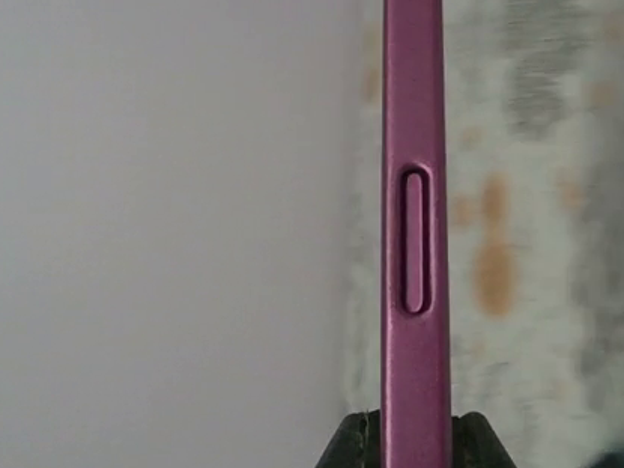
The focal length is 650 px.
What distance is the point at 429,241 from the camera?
79 millimetres

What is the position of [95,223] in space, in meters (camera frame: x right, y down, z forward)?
(-0.172, -0.009, 0.556)

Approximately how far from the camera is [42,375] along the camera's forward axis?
558mm

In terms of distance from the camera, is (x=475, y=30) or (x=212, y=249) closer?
(x=475, y=30)

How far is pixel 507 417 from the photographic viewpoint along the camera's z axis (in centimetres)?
33.0

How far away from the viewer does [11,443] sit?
558mm

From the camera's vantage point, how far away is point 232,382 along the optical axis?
599 millimetres

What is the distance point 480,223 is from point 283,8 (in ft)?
1.02

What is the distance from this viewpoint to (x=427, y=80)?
8.4 cm

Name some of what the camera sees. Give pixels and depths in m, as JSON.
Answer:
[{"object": "phone", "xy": [418, 227], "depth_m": 0.079}]

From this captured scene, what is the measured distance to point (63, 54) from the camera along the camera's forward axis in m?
0.54

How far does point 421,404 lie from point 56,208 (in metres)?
0.52

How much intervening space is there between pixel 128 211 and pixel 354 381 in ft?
0.80

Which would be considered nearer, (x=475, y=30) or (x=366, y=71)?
(x=475, y=30)

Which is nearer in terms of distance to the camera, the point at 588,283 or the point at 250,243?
the point at 588,283

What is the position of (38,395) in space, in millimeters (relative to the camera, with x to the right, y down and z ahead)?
(-216, 128, 559)

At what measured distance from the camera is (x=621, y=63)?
0.25 meters

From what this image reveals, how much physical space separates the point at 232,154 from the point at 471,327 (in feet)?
0.95
